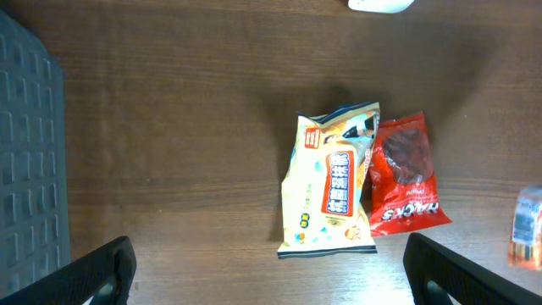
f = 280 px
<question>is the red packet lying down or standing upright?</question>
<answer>it's lying down on the wooden surface.</answer>
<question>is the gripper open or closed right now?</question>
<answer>it's open, with the two fingers well apart.</answer>
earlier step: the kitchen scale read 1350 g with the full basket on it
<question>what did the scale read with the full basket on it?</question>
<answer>it read 1350 g.</answer>
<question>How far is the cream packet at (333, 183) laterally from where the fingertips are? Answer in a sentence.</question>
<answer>Measured sideways from the fingers, the position of the cream packet at (333, 183) is 0.078 m to the right.</answer>
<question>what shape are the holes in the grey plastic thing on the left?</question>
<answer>roughly rectangular</answer>
